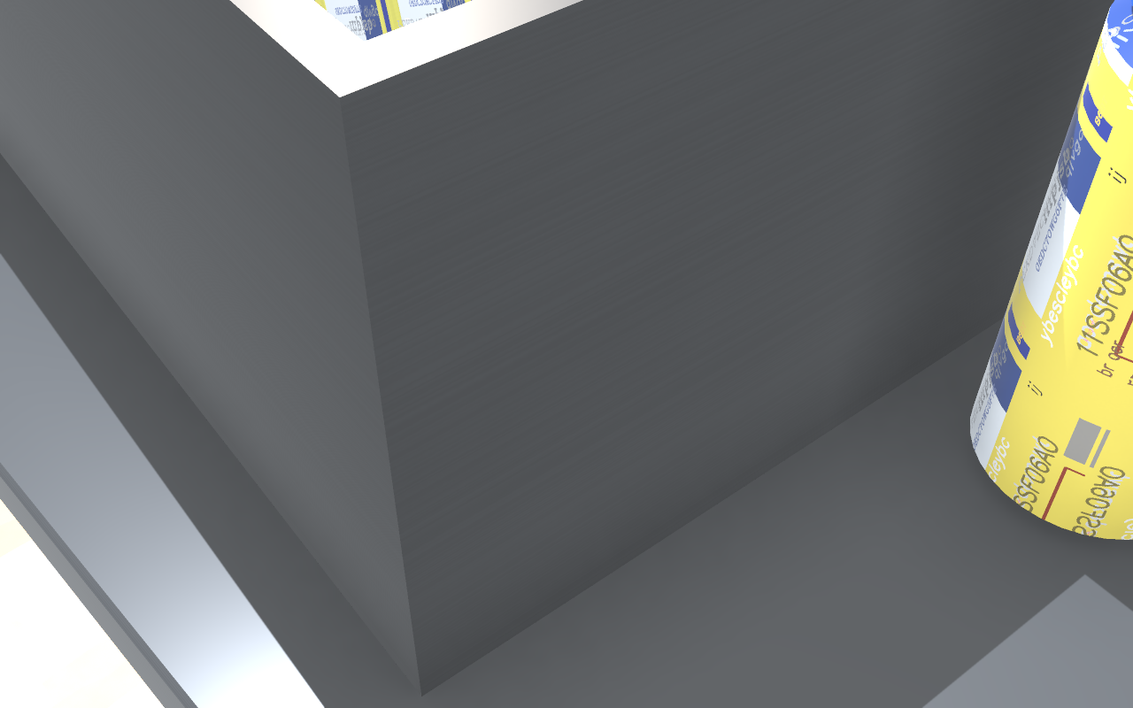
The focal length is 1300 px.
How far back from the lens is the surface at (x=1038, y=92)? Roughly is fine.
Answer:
The depth is 331 mm.
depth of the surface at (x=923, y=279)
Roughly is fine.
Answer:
352 mm from the camera.
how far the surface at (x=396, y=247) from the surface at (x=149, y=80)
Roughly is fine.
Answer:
Around 86 mm, point to point.
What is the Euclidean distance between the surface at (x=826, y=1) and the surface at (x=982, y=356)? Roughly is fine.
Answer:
Approximately 175 mm.
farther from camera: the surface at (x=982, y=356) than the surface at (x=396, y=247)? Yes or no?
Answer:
yes
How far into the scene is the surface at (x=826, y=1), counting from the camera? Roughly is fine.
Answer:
About 251 mm.
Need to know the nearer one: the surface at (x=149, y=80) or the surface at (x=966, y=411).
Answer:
The surface at (x=149, y=80), I think.
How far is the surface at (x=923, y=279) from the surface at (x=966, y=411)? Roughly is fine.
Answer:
Somewhere around 49 mm.
